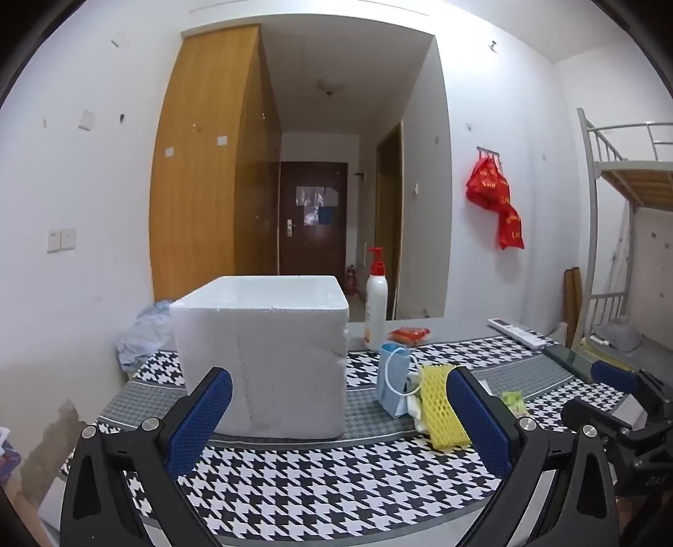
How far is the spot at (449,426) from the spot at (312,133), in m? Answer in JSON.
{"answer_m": 4.219}
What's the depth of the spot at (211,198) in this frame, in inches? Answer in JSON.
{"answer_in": 50.6}
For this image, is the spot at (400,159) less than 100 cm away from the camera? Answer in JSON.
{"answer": false}
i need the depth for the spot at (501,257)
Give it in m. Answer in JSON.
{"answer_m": 1.491}
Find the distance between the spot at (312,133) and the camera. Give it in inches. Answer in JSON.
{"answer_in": 137.6}
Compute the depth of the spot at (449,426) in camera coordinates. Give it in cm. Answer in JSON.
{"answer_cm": 24.9}
